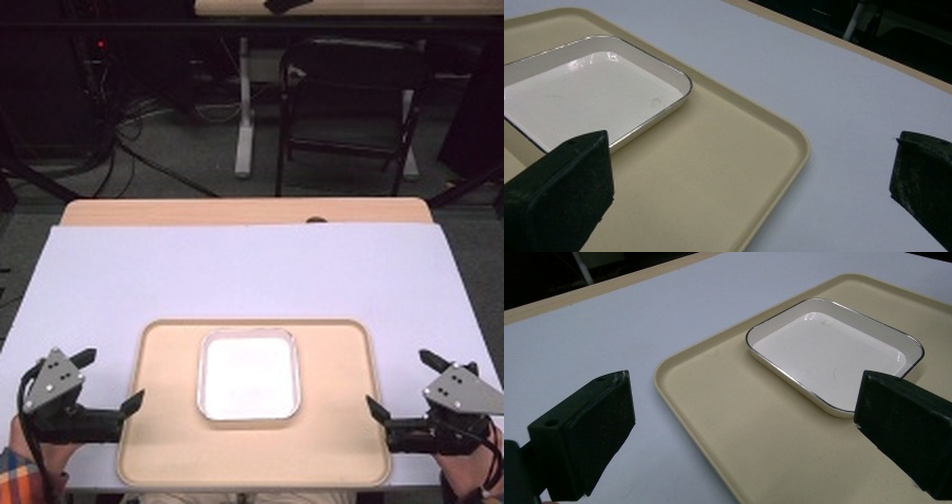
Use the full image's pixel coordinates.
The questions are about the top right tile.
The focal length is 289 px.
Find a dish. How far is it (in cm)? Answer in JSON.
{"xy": [578, 93], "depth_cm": 28.4}
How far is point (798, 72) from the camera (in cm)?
38.2
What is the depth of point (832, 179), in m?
0.253
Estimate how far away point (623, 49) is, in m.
0.344
